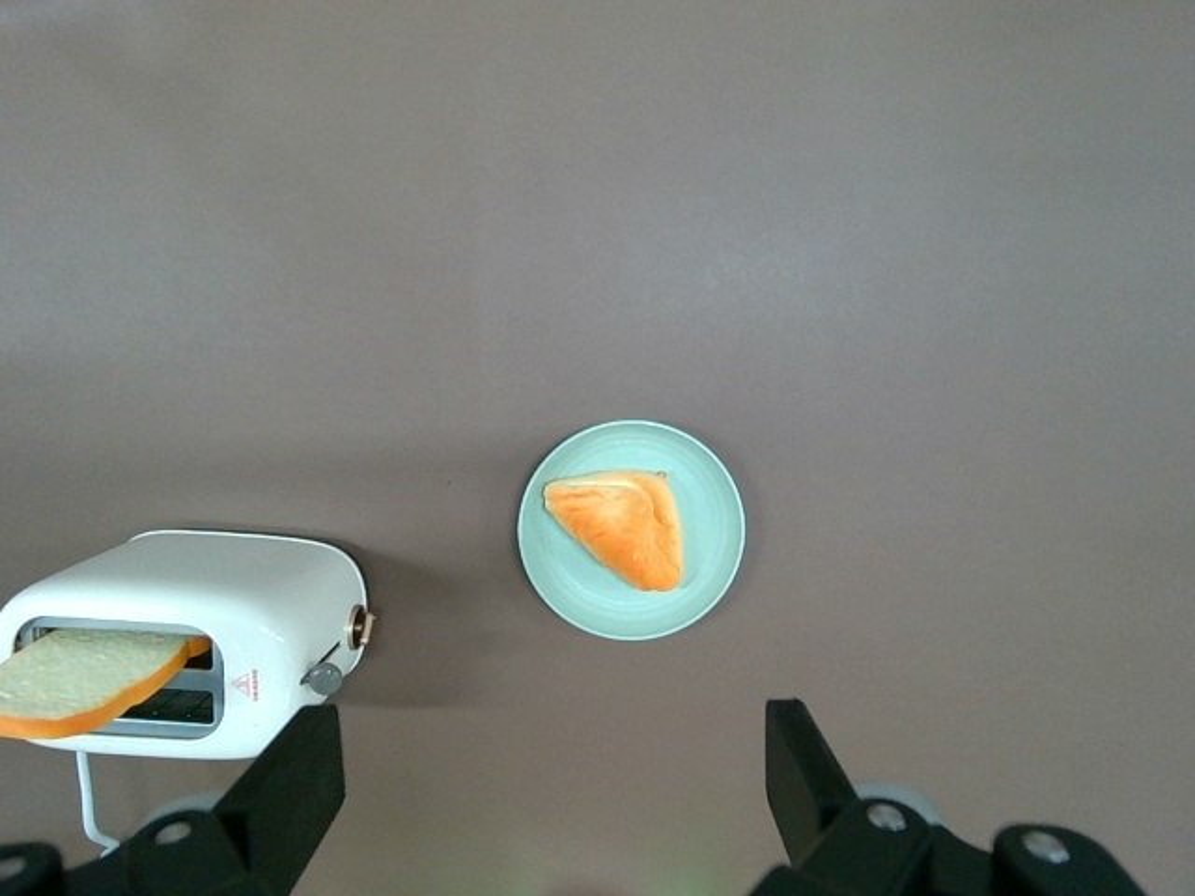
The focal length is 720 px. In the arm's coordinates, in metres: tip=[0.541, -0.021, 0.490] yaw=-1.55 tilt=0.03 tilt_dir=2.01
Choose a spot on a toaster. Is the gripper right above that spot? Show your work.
Toaster: pixel (281, 607)
Where the gripper would land: (611, 433)
Gap right in the image ≈ -0.242 m
Gap up in the image ≈ -0.110 m
Image right, in the arm's axes = (cos(yaw), sin(yaw)) = (cos(-1.55), sin(-1.55)) = (0.021, -1.000)
Image up, in the arm's axes = (-sin(yaw), cos(yaw)) = (1.000, 0.021)
Move = gap right * image right + gap up * image up = -0.242 * (0.021, -1.000) + (-0.110) * (1.000, 0.021) = (-0.115, 0.240) m
New position = tip + move = (0.541, -0.021) + (-0.115, 0.240) = (0.426, 0.219) m
Distance to move = sqrt((-0.115)^2 + 0.240^2) = 0.266 m
Lined up (within 0.02 m)? 0.266 >= 0.02, so no
